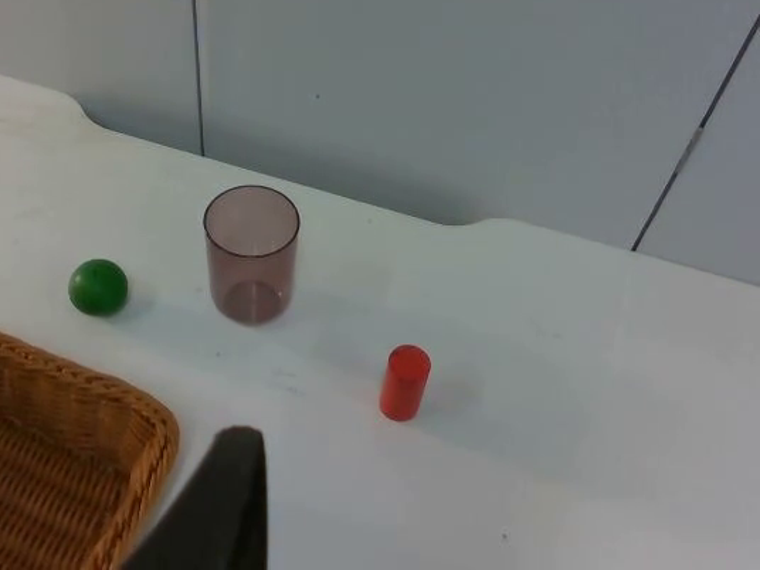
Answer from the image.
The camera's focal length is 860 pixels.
After a horizontal mirror of the image, is the red cylinder seen at (409, 360) found to the left or right of the green ball?
A. right B. left
Answer: B
Which side of the green ball is the midpoint between the green ball and the red cylinder seen at (409, 360), left or right?
A. right B. left
Answer: A
